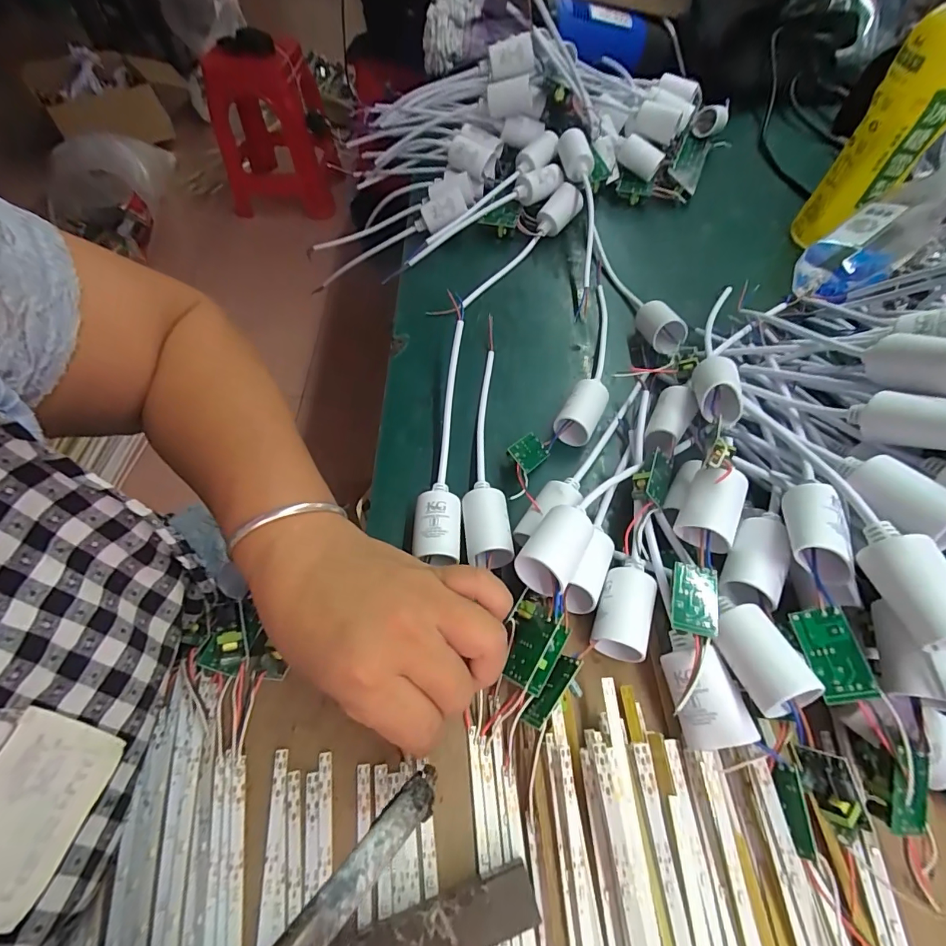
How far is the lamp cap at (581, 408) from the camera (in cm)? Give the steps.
Opposite edges: (600, 380), (564, 443)
Physical size ≈ 5.3 cm
Size in the image = sqrt((600 - 564)^2 + (443 - 380)^2) = 73 px
Focal length ≈ 450 px
Depth = focal length * physical size / size in the image = 450 * 5.3 / 73 = 32.7 cm
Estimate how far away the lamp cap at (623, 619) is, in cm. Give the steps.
Opposite edges: (633, 565), (615, 660)
Physical size ≈ 5.3 cm
Size in the image = sqrt((633 - 615)^2 + (660 - 565)^2) = 97 px
Depth = focal length * physical size / size in the image = 450 * 5.3 / 97 = 24.6 cm
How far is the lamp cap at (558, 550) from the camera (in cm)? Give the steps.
Opposite edges: (582, 503), (526, 586)
Physical size ≈ 5.4 cm
Size in the image = sqrt((582 - 526)^2 + (586 - 503)^2) = 100 px
Depth = focal length * physical size / size in the image = 450 * 5.4 / 100 = 24.3 cm
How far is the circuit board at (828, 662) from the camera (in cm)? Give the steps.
Opposite edges: (811, 608), (856, 701)
Physical size ≈ 4.6 cm
Size in the image = sqrt((856 - 811)^2 + (701 - 608)^2) = 103 px
Depth = focal length * physical size / size in the image = 450 * 4.6 / 103 = 20.1 cm
